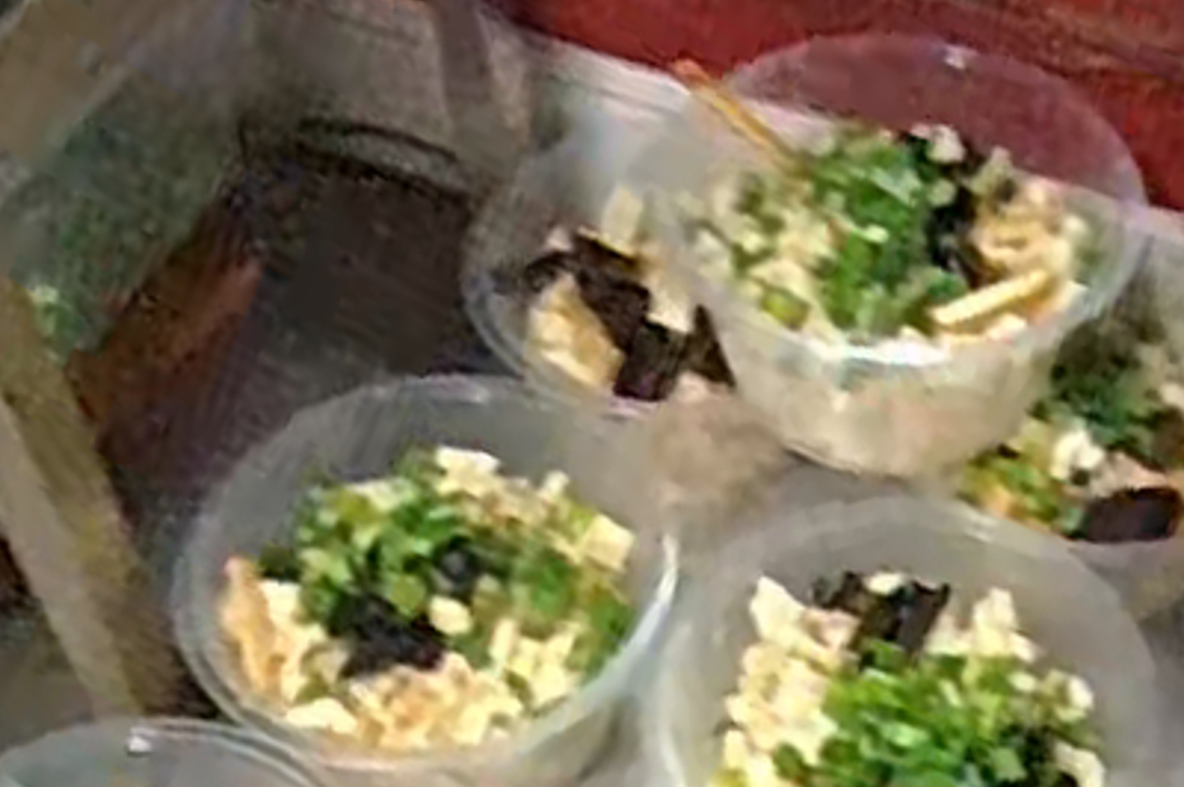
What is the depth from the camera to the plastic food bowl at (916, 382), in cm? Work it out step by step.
Edges: (654, 211), (1144, 211)
True span across the line of sight ≈ 18.4 cm
Apparent span = 1144 − 654 = 490 px
Focal length ≈ 2000 px
Depth = focal length × true span / apparent span = 2000 × 18.4 / 490 = 75.1 cm
